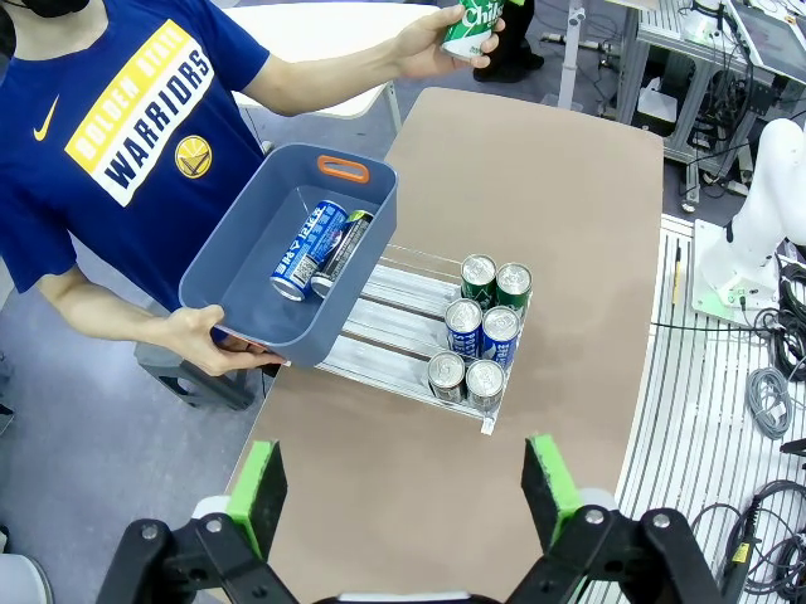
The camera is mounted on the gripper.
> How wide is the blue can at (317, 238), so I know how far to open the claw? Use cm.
About 4.7 centimeters across.
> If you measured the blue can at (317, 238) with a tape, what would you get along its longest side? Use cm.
Probably 13.5 centimeters.
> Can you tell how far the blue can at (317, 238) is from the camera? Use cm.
I'd say 56.1 centimeters.
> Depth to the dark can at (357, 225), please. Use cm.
The dark can at (357, 225) sits about 58.4 centimeters away.
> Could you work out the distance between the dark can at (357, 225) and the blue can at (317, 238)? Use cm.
They're about 5.6 centimeters apart.
